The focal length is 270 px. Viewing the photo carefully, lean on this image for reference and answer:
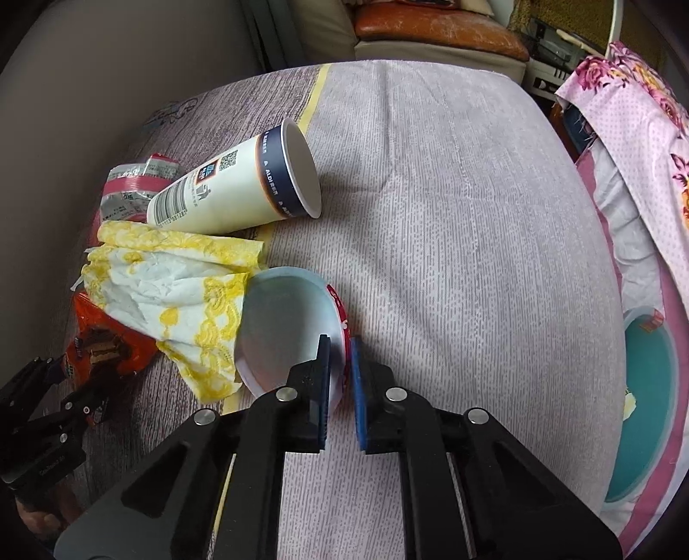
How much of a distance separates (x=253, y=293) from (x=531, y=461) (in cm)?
12.0

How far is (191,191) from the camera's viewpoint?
127 millimetres

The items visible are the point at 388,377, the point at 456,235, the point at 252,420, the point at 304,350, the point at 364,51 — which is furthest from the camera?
the point at 364,51

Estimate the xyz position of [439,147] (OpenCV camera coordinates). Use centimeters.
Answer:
(7.6, -9.9, 17.4)

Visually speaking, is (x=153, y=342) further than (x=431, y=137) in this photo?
No

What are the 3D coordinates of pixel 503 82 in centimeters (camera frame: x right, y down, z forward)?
(20.2, -24.2, 21.2)

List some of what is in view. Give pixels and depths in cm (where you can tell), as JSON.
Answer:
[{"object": "wrapper", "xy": [103, 345]}, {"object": "teal bin", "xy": [646, 409]}, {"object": "floral pink cloth", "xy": [637, 121]}, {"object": "crumpled yellow-and-white napkin", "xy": [172, 293], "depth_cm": 11.1}]

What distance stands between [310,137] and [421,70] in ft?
0.57

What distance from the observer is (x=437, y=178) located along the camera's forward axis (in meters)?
0.16

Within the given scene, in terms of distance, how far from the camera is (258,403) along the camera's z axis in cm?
7.3

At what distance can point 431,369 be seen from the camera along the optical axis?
118 millimetres

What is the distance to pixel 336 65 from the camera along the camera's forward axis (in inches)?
9.67

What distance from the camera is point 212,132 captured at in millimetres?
228

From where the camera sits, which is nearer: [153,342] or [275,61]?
[153,342]

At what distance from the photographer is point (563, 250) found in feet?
0.42

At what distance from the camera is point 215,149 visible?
213 mm

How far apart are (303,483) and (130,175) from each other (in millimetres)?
246

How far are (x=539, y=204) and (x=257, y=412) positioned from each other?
20.4 cm
